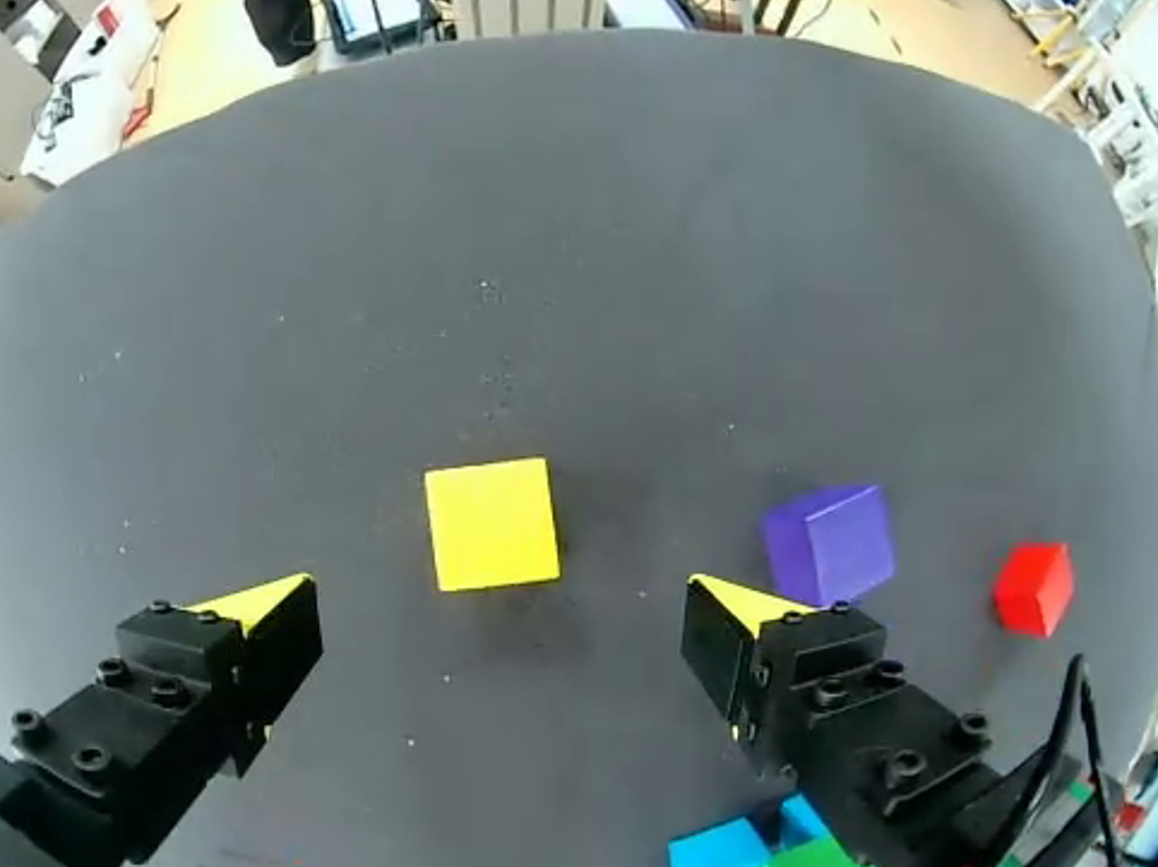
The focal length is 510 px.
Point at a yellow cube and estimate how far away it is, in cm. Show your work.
Pixel: (491, 512)
Edge pixels: (432, 532), (551, 518)
Apparent size = √((551 - 432)² + (532 - 518)²) = 120 px
Actual size ≈ 2.9 cm
Depth = focal length · actual size / apparent size = 510 · 2.9 / 120 = 12.3 cm
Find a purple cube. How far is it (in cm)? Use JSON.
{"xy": [827, 536], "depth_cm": 11.7}
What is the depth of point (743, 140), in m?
0.173
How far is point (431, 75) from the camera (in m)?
0.180
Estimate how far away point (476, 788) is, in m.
0.133
